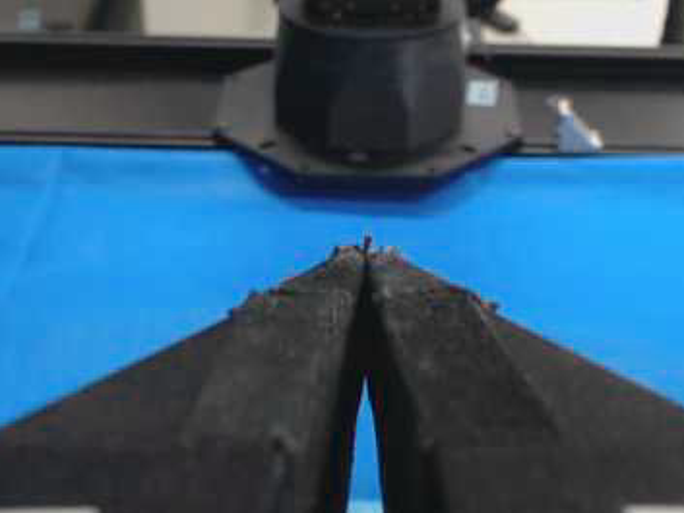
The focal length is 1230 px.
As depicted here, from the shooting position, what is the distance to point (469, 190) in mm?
767

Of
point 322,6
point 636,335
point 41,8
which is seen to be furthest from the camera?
point 41,8

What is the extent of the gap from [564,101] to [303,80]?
0.202m

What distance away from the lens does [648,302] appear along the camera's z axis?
66.1cm

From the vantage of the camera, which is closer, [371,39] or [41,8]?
[371,39]

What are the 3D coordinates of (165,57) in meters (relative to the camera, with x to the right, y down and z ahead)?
(-0.136, -0.154, 0.946)

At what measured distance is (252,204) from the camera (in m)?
0.758

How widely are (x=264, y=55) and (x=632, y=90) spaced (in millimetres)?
279

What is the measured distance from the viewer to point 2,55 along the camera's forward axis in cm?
95.1

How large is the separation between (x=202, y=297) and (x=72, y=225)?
0.115 meters

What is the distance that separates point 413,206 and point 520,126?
0.115m

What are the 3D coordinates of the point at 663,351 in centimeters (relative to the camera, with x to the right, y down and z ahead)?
(16.3, 4.8, 62.6)

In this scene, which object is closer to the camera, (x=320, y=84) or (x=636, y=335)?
(x=636, y=335)

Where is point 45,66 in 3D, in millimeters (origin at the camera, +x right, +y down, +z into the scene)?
(-229, -147, 950)

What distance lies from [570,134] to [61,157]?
33.6 cm

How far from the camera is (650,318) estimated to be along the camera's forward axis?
650 millimetres

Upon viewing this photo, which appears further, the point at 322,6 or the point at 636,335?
the point at 322,6

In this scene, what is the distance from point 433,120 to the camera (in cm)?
79.0

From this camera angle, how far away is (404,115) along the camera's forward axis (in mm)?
777

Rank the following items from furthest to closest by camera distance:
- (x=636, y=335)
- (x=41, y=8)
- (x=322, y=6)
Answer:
1. (x=41, y=8)
2. (x=322, y=6)
3. (x=636, y=335)

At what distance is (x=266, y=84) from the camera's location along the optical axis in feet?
2.871

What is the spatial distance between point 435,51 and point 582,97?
184mm

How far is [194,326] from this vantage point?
65.2cm
